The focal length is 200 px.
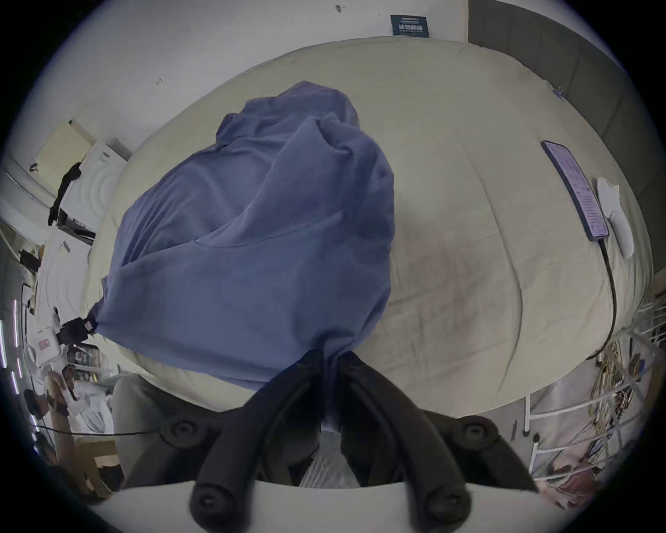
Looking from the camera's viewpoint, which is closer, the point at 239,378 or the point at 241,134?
the point at 239,378

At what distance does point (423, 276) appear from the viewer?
13.9 cm

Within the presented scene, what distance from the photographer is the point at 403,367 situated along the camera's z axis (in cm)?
12.5

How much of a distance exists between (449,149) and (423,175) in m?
0.056

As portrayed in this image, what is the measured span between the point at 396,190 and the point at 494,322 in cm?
14.0

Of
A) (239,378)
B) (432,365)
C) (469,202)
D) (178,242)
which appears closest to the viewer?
(432,365)

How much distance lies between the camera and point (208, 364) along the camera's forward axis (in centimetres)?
17.9

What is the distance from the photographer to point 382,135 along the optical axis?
188mm

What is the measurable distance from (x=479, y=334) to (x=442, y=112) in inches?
10.43

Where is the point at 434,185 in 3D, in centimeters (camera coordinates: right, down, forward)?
(9.4, -7.5, 15.7)

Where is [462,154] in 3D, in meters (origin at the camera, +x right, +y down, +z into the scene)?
(0.139, -0.121, 0.160)

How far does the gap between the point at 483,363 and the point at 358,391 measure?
11.5 cm

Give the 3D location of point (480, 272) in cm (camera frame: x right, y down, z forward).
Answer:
(11.7, 0.4, 12.8)

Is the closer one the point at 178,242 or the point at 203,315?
the point at 203,315

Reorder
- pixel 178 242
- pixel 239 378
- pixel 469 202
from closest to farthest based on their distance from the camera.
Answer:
pixel 469 202, pixel 239 378, pixel 178 242

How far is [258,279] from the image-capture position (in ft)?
0.560

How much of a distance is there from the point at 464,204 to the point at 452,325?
4.17 inches

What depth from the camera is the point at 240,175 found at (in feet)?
0.686

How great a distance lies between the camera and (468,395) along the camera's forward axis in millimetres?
105

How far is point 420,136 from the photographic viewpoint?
0.177 metres

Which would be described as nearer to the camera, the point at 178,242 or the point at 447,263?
the point at 447,263

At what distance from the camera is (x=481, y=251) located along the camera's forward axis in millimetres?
132

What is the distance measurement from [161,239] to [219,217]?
0.419 ft
